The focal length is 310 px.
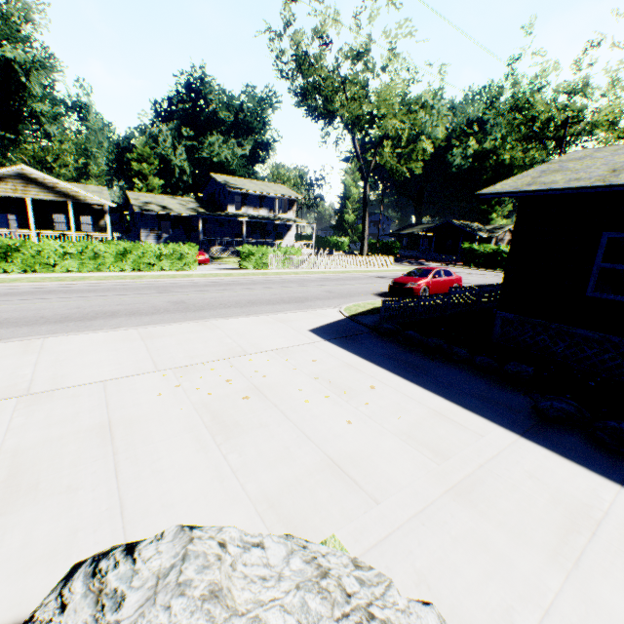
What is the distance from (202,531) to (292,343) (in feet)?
22.6

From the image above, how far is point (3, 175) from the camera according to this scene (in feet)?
74.1

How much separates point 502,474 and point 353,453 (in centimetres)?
207

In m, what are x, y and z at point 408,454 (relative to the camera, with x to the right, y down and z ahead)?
(1.42, 2.12, 4.62)

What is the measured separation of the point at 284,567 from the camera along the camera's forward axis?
2123 millimetres

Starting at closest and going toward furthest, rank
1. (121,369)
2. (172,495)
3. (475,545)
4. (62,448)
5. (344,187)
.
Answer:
1. (475,545)
2. (172,495)
3. (62,448)
4. (121,369)
5. (344,187)

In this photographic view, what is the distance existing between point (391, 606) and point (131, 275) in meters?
20.4

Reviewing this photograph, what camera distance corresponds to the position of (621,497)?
406 cm

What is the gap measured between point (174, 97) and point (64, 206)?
124ft

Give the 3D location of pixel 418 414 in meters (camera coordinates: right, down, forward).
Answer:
(1.95, 1.88, 5.70)

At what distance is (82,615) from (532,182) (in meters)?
11.1

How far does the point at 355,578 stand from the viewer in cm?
211

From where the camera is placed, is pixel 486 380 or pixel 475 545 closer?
pixel 475 545

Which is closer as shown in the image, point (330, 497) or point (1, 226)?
point (330, 497)

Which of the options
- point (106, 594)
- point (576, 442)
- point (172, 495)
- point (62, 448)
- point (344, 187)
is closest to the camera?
point (106, 594)

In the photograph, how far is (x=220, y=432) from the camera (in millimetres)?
4875

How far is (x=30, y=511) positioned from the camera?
133 inches

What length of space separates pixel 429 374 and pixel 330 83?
29123 mm

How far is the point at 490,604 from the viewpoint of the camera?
9.05 ft

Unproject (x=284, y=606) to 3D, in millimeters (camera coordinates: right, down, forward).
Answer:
(-152, 1613, 1706)

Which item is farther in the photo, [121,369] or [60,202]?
[60,202]

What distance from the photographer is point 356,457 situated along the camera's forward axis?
14.8 feet

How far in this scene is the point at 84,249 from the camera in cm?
1831
